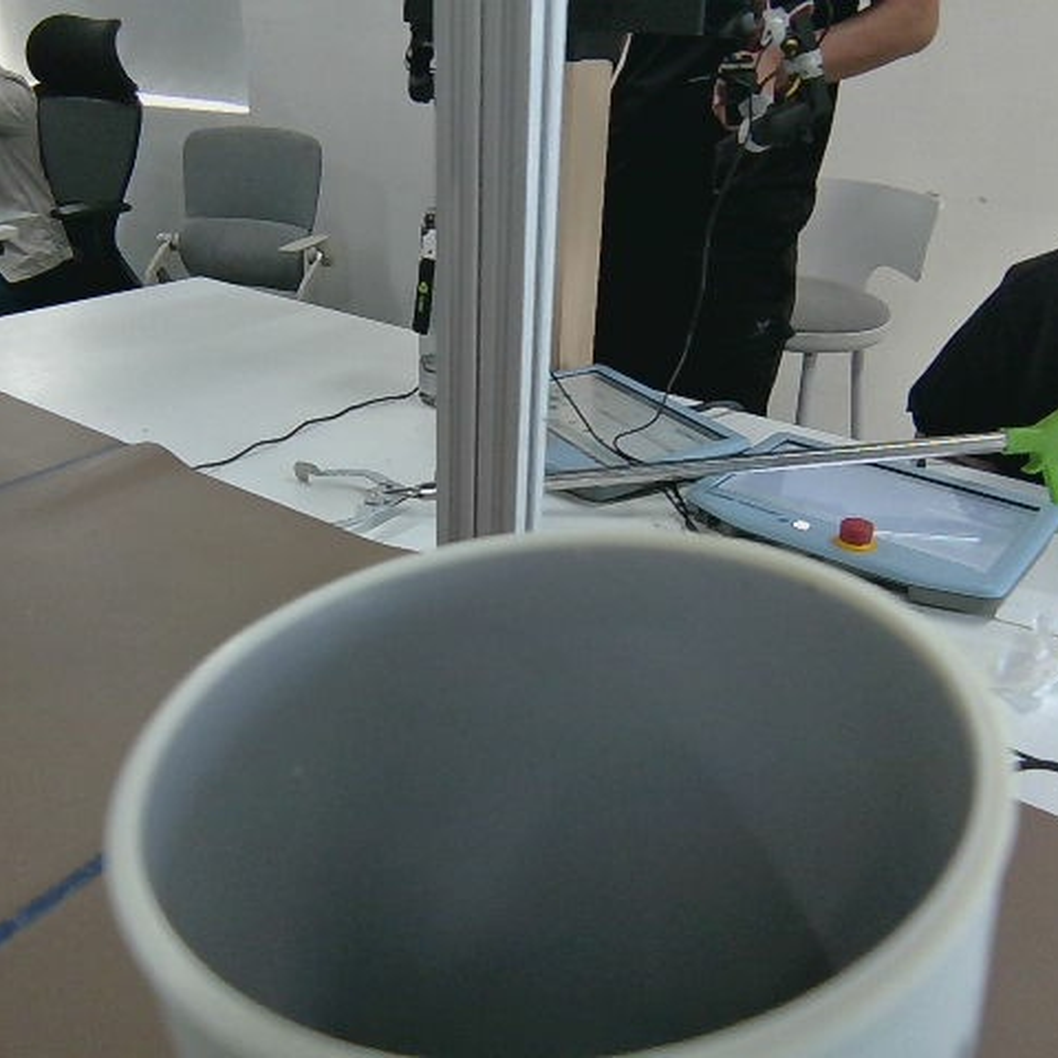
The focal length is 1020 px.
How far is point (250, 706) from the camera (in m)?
0.110
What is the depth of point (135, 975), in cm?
38.9
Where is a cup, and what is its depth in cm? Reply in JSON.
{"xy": [541, 794], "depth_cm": 13.7}
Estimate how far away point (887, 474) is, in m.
1.024
